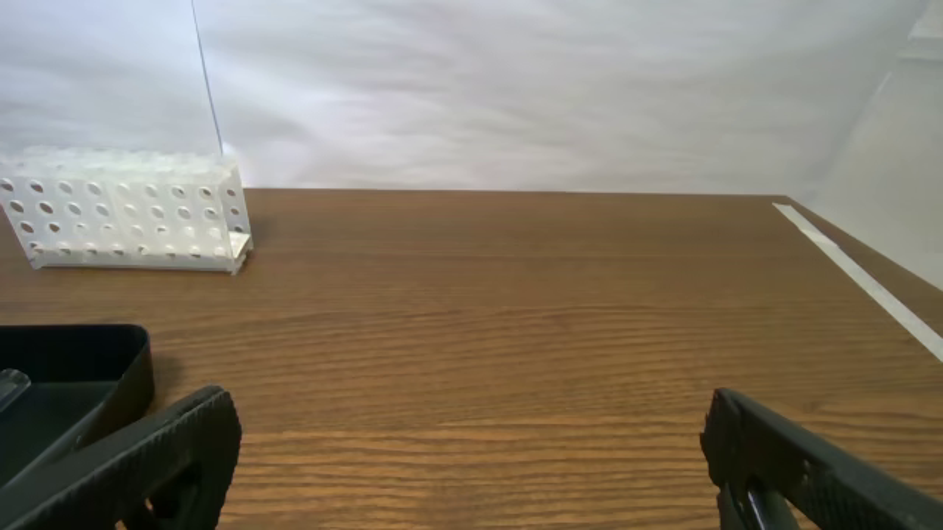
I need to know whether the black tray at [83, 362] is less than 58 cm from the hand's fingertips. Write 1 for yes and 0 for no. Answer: 1
